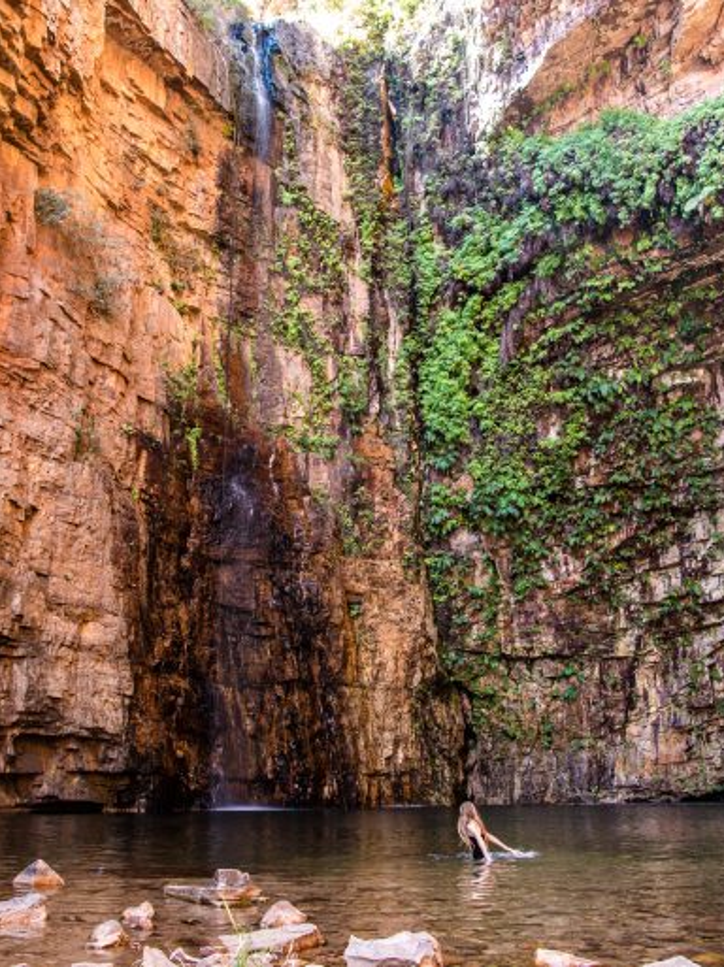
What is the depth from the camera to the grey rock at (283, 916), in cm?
557.8
